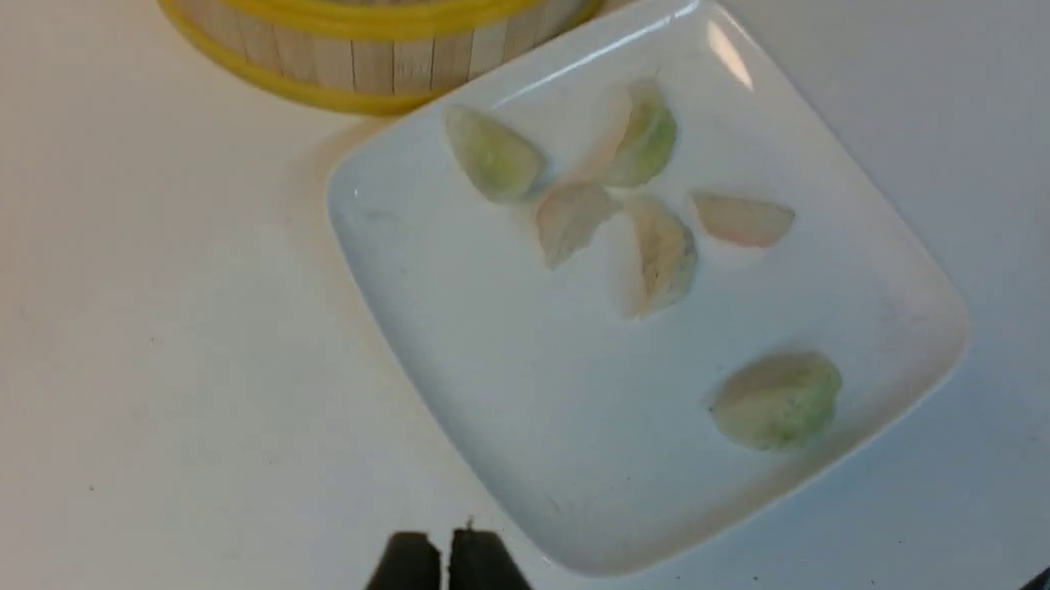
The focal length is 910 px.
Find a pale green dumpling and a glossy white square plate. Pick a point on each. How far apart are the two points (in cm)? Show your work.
Pale green dumpling: pixel (772, 408), depth ≈ 39.5 cm
Glossy white square plate: pixel (567, 388), depth ≈ 40.9 cm
Offset across the image ≈ 8.7 cm
Depth offset = 40.9 − 39.5 = 1.4 cm
Distance = √(offset across the image² + depth offset²) = √(8.7² + 1.4²) = 8.8 cm
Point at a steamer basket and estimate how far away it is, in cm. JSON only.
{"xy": [348, 56], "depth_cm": 40.8}
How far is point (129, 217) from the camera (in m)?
0.424
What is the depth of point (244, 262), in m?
0.421
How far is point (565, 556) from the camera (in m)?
0.383
